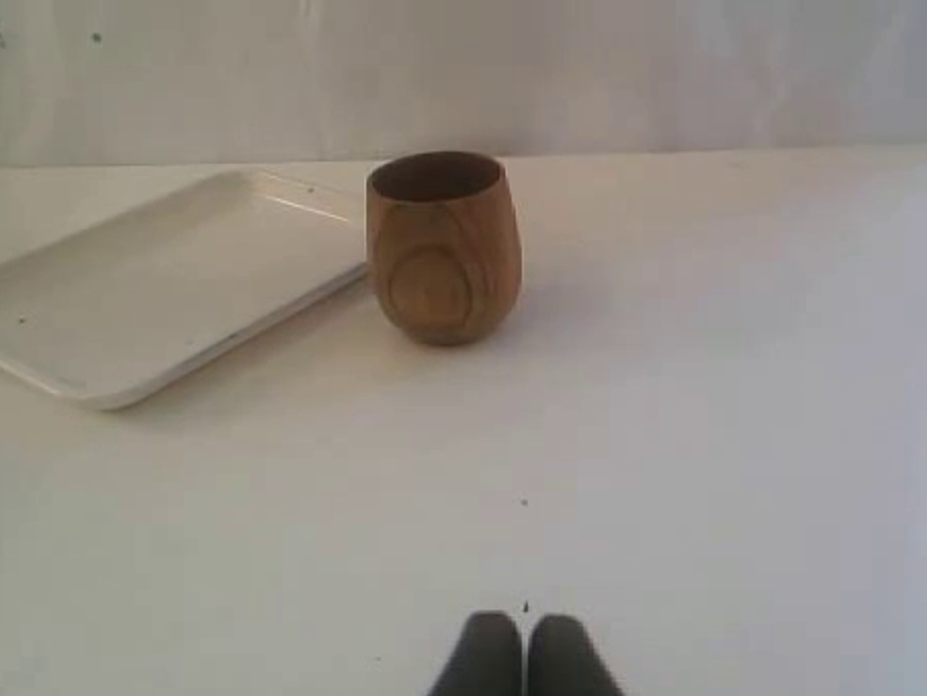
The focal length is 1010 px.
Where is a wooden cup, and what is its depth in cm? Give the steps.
Location: (440, 215)
Edge pixels: (441, 152), (447, 344)
Apparent span = √((447 − 441)² + (344 − 152)²) = 192 px
Actual span ≈ 9.0 cm
Depth = focal length × actual span / apparent span = 1010 × 9.0 / 192 = 47.3 cm
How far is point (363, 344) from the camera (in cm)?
48.9
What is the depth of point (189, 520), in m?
0.386
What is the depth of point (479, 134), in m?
0.681
